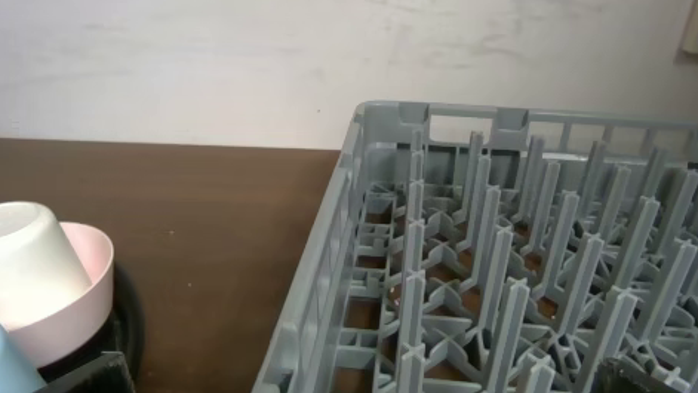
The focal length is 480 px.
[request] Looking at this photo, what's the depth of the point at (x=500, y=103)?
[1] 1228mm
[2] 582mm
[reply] 2
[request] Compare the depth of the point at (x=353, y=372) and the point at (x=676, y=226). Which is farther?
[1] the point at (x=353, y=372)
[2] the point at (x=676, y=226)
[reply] 2
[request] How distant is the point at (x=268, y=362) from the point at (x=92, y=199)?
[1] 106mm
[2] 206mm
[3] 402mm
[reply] 3
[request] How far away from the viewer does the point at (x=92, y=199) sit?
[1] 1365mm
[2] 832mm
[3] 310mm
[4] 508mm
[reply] 4
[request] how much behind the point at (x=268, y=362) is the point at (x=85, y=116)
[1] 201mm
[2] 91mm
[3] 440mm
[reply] 3
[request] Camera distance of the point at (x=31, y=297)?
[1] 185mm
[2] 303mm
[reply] 2
